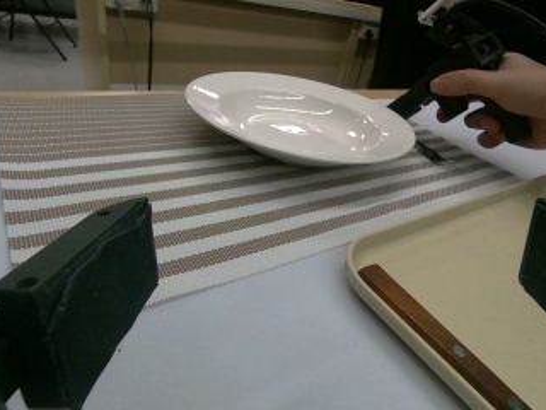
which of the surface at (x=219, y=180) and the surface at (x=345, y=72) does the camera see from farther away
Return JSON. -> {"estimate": "surface at (x=345, y=72)"}
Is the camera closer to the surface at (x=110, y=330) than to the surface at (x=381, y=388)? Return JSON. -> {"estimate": true}
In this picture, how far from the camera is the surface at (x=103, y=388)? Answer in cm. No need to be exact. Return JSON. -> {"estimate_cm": 14}
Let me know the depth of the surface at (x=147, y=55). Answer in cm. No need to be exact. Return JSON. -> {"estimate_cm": 140}
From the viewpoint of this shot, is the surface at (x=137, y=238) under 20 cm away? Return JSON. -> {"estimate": true}
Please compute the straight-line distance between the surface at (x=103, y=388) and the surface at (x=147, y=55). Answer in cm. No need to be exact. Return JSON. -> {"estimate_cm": 146}
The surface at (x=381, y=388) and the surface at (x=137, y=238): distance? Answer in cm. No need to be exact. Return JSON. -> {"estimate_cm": 13}
